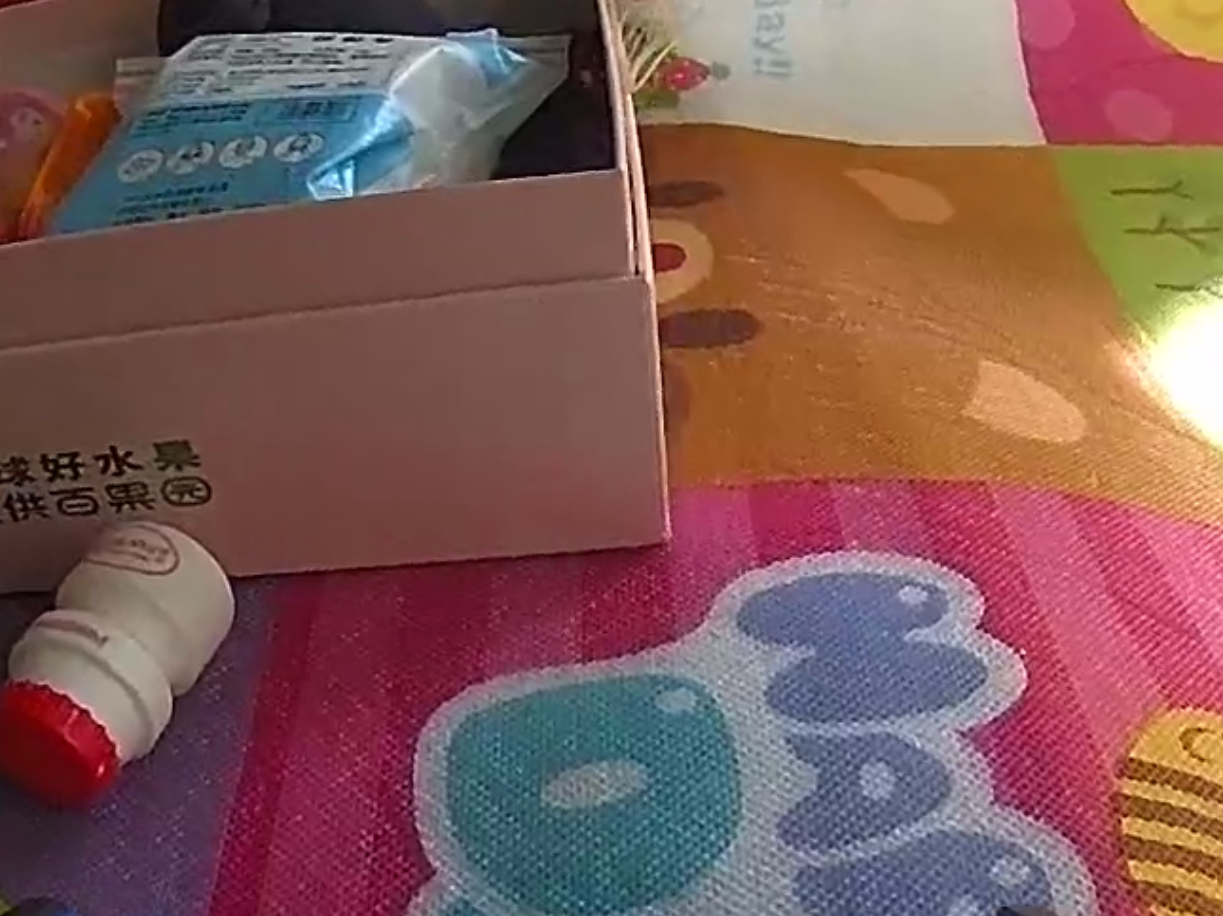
With the bottle as the reference, is the box at [425, 372] to its left or right in the image?
Right.

Given a maximum jaw aperture of 0.04 m, is the bottle too wide to be grasped between the jaws?
No.

From the blue packet at [245, 124] to the bottle at [129, 628]: what is the 3D move in camera-relative left/right, up/down and forward/back? (in meters)
Left by 0.009 m, down by 0.089 m, back by 0.034 m.

On the screen, which way vertically is the box at [425, 372] from the bottle? Up or down?
Up.

